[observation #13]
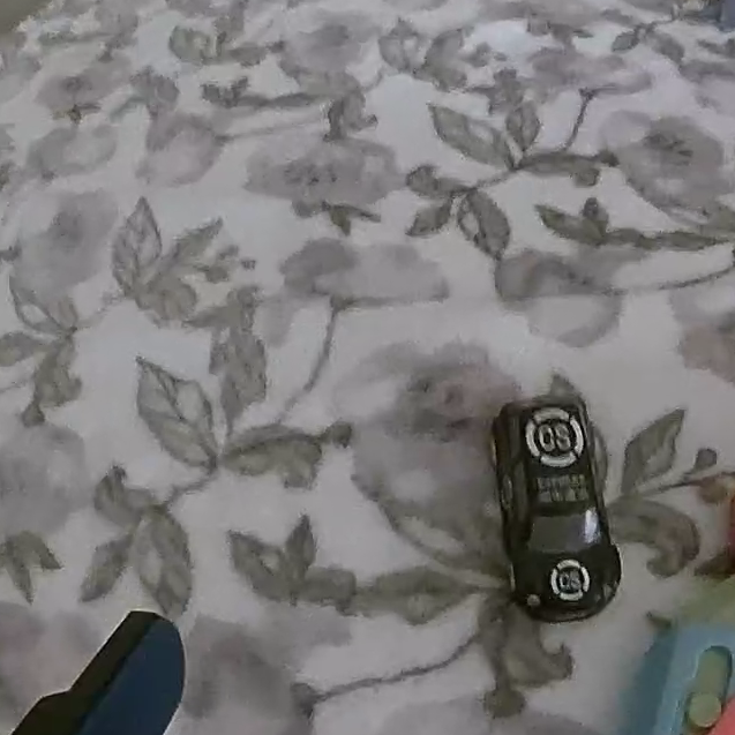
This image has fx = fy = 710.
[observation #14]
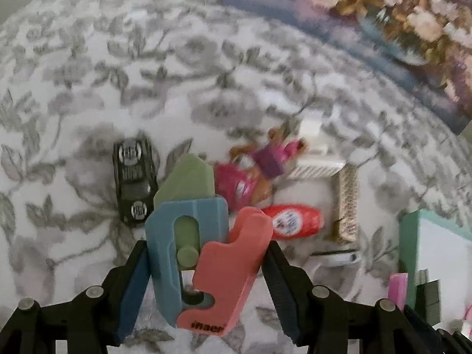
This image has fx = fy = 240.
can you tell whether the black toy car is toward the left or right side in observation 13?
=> right
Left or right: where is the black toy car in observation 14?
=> left
